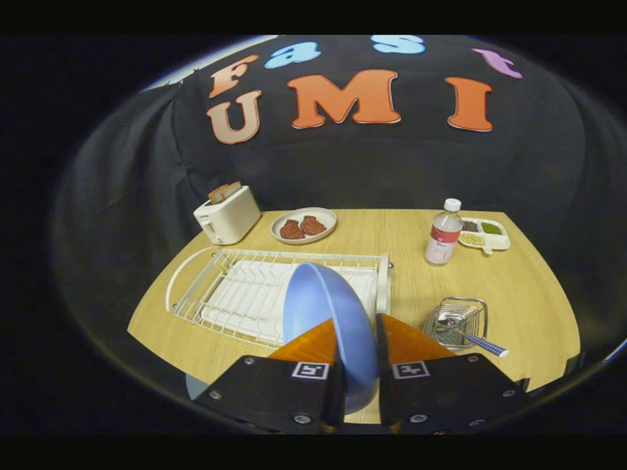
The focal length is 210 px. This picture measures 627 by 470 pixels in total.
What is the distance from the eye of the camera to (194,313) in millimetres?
431

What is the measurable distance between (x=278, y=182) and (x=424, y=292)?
0.63 meters

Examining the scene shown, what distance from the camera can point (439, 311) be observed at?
0.27m

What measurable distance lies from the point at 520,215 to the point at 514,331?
0.57 meters

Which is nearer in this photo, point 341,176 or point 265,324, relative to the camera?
point 265,324

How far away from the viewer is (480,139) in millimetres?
427

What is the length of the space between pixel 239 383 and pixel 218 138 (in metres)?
0.89

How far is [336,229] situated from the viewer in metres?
0.61

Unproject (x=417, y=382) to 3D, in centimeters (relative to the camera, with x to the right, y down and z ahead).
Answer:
(3.4, 6.3, 5.3)

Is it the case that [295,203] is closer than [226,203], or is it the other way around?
[226,203]

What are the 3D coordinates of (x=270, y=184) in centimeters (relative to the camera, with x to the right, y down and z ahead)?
(-16.6, -21.6, 77.7)

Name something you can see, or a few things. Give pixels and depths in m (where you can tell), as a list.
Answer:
- table (402, 281): 0.415 m
- light blue plate (324, 307)
- plastic bottle (443, 233): 0.359 m
- small wire basket (458, 320)
- white wire dish rack (239, 294)
- divided snack tray (486, 234): 0.443 m

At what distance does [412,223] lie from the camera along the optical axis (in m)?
0.57

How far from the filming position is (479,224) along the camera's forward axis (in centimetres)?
48.0

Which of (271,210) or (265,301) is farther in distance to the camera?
(271,210)

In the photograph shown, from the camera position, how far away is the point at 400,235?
1.755 ft

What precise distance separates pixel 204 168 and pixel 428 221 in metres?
0.92

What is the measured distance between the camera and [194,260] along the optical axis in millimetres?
616
